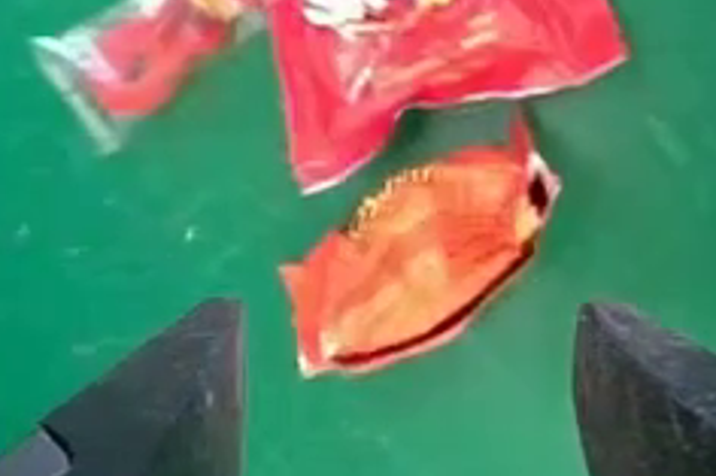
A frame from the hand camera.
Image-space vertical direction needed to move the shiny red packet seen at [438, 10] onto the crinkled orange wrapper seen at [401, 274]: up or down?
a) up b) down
b
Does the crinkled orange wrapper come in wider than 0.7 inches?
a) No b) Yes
b
